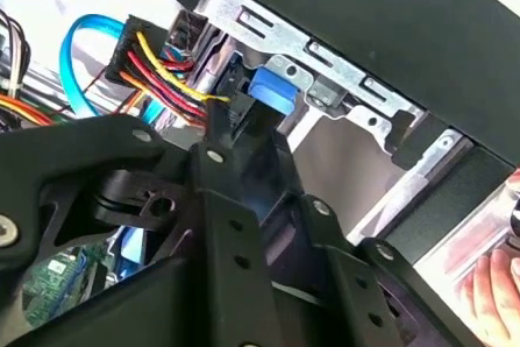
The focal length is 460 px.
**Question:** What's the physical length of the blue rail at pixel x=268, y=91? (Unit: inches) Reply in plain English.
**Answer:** A ruler laid along the blue rail at pixel x=268, y=91 would read about 0.7 in.

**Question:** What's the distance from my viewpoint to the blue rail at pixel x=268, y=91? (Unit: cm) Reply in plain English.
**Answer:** In camera coordinates, the blue rail at pixel x=268, y=91 has a depth of 15.5 cm.

